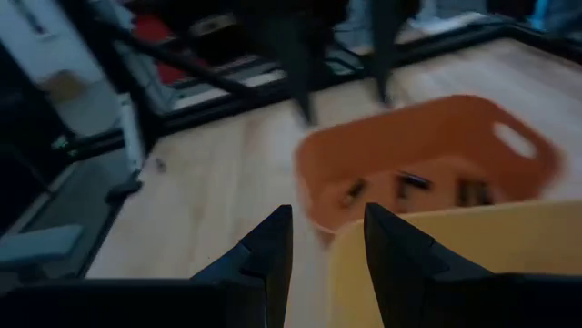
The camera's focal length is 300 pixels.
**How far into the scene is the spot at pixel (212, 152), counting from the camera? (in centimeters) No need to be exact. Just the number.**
51

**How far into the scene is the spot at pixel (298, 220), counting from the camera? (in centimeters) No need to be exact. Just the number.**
34

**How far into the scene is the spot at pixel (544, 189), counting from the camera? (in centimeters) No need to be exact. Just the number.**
21

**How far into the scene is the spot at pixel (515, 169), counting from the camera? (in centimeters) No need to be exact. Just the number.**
27

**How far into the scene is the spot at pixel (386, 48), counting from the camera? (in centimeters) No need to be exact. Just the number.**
14

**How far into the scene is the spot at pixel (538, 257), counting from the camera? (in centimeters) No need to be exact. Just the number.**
21

